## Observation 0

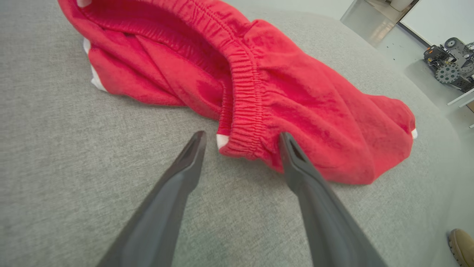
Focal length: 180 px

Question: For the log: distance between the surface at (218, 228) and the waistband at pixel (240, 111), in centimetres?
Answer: 7.2

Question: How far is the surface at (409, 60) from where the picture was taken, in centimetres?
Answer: 188.4

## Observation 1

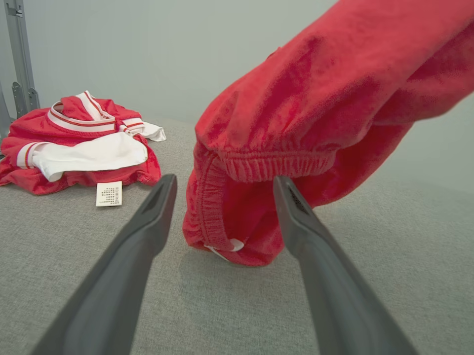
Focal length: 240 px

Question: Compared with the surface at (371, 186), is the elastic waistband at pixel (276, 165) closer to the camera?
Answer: yes

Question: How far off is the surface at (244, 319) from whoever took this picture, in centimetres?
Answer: 20.2

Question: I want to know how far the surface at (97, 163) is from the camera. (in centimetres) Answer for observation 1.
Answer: 26.4

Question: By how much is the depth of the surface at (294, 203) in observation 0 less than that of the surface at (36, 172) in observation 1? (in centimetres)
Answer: 11.9

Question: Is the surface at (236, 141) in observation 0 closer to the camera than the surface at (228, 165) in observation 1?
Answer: yes

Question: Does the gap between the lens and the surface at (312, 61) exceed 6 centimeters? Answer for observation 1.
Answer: yes

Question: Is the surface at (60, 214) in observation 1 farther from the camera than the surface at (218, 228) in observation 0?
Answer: yes

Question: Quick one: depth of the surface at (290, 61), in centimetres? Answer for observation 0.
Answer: 11.6

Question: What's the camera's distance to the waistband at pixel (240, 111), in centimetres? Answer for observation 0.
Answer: 10.3

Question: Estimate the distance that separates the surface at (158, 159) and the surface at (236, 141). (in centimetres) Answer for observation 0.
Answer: 5.5

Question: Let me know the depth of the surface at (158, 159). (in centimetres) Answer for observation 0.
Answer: 11.7

